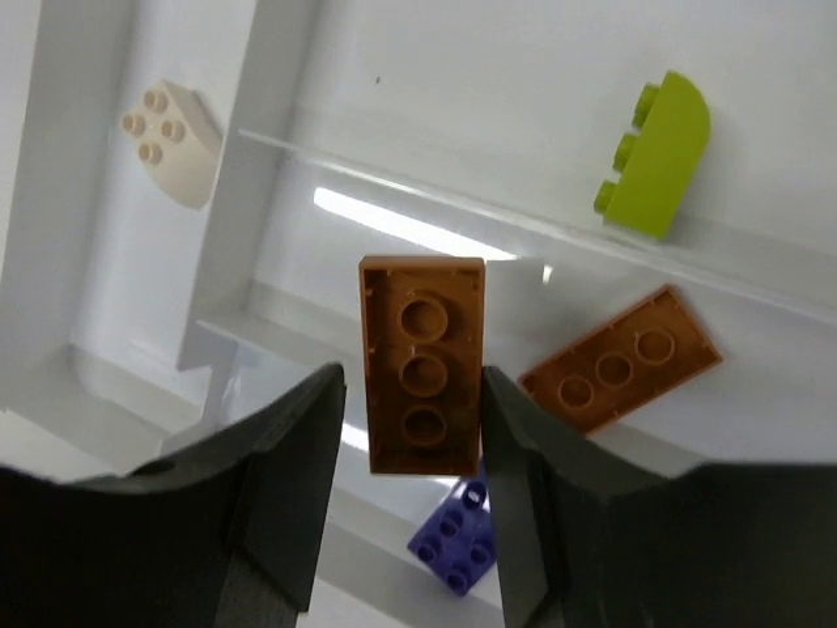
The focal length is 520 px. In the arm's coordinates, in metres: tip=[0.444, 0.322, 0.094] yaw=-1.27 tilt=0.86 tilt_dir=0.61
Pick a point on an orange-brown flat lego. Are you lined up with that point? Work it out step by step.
Orange-brown flat lego: at (421, 363)
Going straight down, the gripper lands at: (409, 376)
Gap right in the image ≈ 0.007 m
Gap up in the image ≈ 0.005 m
Image right, in the arm's axes = (cos(yaw), sin(yaw)) = (cos(-1.27), sin(-1.27)) = (0.296, -0.955)
Image up, in the arm's axes = (-sin(yaw), cos(yaw)) = (0.955, 0.296)
Move = gap right × image right + gap up × image up = 0.007 × (0.296, -0.955) + 0.005 × (0.955, 0.296) = (0.007, -0.005) m
Goal = tip + move = (0.444, 0.322) + (0.007, -0.005) = (0.451, 0.317) m
Length of the move = √(0.007² + (-0.005)²) = 0.009 m
Lined up (within 0.02 m)? 0.009 < 0.02, so yes
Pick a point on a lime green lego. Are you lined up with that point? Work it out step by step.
Lime green lego: at (654, 157)
Going straight down, the gripper lands at: (409, 376)
Gap right in the image ≈ 0.066 m
Gap up in the image ≈ 0.064 m
Image right, in the arm's axes = (cos(yaw), sin(yaw)) = (cos(-1.27), sin(-1.27)) = (0.296, -0.955)
Image up, in the arm's axes = (-sin(yaw), cos(yaw)) = (0.955, 0.296)
Move = gap right × image right + gap up × image up = 0.066 × (0.296, -0.955) + 0.064 × (0.955, 0.296) = (0.081, -0.044) m
Goal = tip + move = (0.444, 0.322) + (0.081, -0.044) = (0.525, 0.278) m
Length of the move = √(0.081² + (-0.044)²) = 0.092 m
Lined up (within 0.02 m)? 0.092 ≥ 0.02, so no
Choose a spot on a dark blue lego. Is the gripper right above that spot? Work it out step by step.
Dark blue lego: at (457, 539)
Going straight down, the gripper lands at: (409, 376)
Gap right in the image ≈ -0.002 m
Gap up in the image ≈ -0.079 m
Image right, in the arm's axes = (cos(yaw), sin(yaw)) = (cos(-1.27), sin(-1.27)) = (0.296, -0.955)
Image up, in the arm's axes = (-sin(yaw), cos(yaw)) = (0.955, 0.296)
Move = gap right × image right + gap up × image up = -0.002 × (0.296, -0.955) + (-0.079) × (0.955, 0.296) = (-0.076, -0.021) m
Goal = tip + move = (0.444, 0.322) + (-0.076, -0.021) = (0.368, 0.301) m
Length of the move = √((-0.076)² + (-0.021)²) = 0.079 m
Lined up (within 0.02 m)? 0.079 ≥ 0.02, so no
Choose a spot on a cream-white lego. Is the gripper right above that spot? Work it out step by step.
Cream-white lego: at (170, 141)
Going straight down, the gripper lands at: (409, 376)
Gap right in the image ≈ -0.132 m
Gap up in the image ≈ 0.088 m
Image right, in the arm's axes = (cos(yaw), sin(yaw)) = (cos(-1.27), sin(-1.27)) = (0.296, -0.955)
Image up, in the arm's axes = (-sin(yaw), cos(yaw)) = (0.955, 0.296)
Move = gap right × image right + gap up × image up = -0.132 × (0.296, -0.955) + 0.088 × (0.955, 0.296) = (0.045, 0.152) m
Goal = tip + move = (0.444, 0.322) + (0.045, 0.152) = (0.489, 0.474) m
Length of the move = √(0.045² + 0.152²) = 0.159 m
Lined up (within 0.02 m)? 0.159 ≥ 0.02, so no
